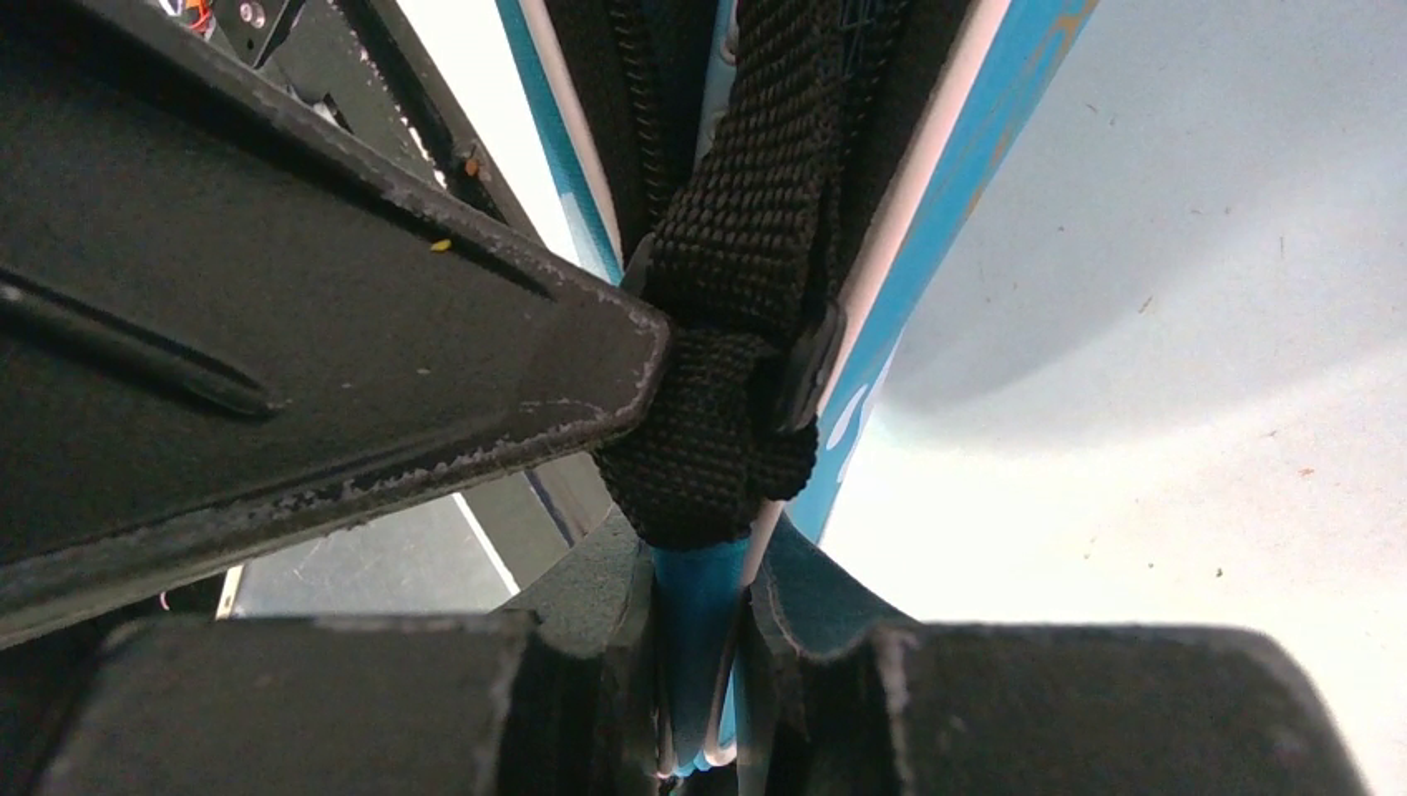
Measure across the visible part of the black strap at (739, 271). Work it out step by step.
Real size ~ 2.4 cm
Edges: (637, 253), (838, 289)
Size in pixels = sqrt((838 - 637)**2 + (289 - 253)**2) = 204 px
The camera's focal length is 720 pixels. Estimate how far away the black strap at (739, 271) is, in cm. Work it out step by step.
Distance from the camera = focal length * real size / size in pixels = 720 * 2.4 / 204 = 8.5 cm
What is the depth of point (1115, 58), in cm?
23.5
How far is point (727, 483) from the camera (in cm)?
8.1
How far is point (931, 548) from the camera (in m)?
0.309
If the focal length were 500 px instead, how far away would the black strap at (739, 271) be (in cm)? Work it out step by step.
Distance from the camera = focal length * real size / size in pixels = 500 * 2.4 / 204 = 5.9 cm
